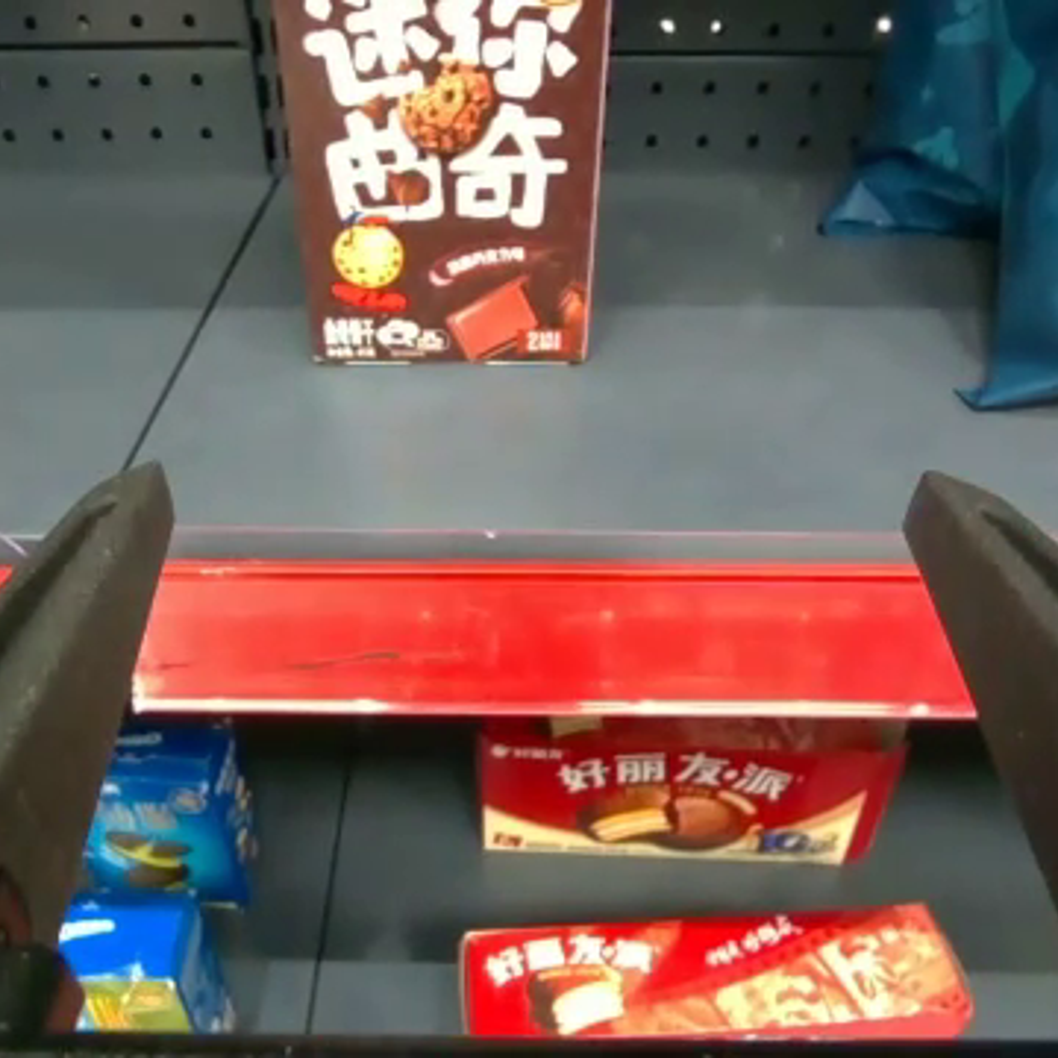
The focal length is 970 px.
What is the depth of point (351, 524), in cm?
25.9
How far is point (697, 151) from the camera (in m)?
0.483
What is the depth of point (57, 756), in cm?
8.9
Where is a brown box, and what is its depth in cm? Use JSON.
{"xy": [445, 92], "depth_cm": 28.6}
